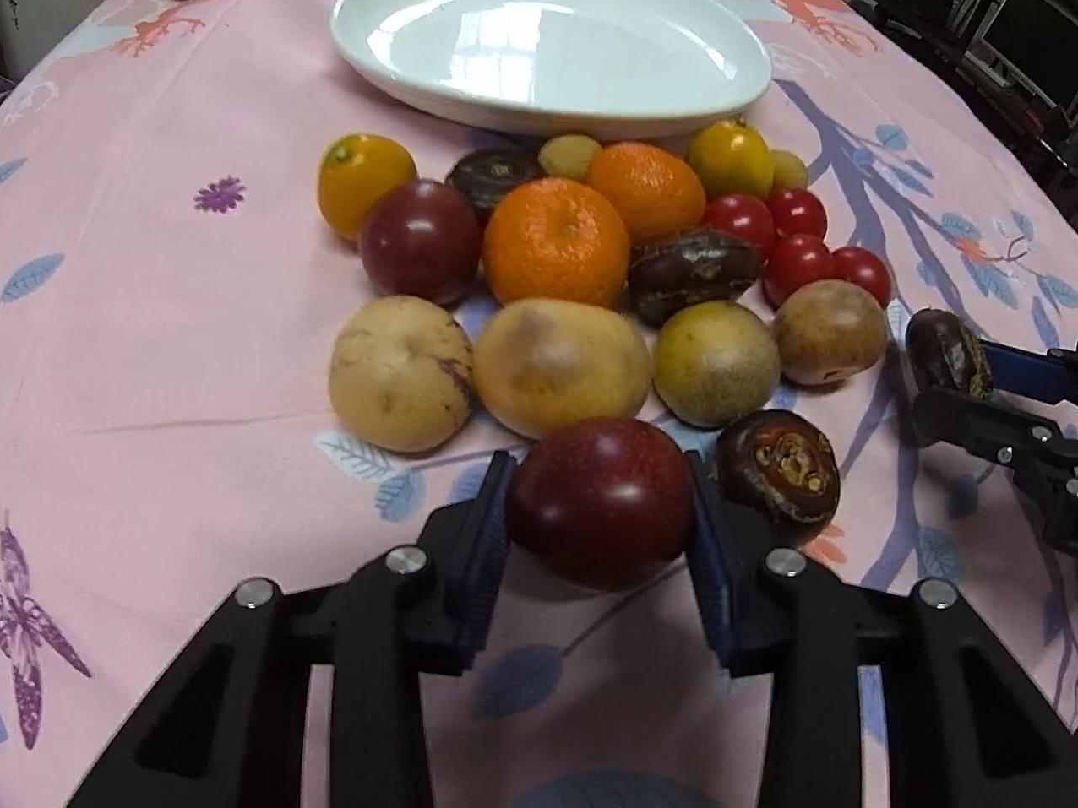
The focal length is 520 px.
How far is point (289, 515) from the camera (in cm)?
11.7
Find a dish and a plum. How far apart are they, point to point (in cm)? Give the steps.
Dish: at (547, 40), depth ≈ 28.0 cm
Plum: at (601, 502), depth ≈ 9.2 cm
Gap across the image ≈ 21.0 cm
Depth gap = 28.0 − 9.2 = 18.8 cm
Total distance = √(gap across the image² + depth gap²) = √(21.0² + 18.8²) = 28.2 cm
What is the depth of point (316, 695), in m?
0.09
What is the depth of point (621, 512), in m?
0.09
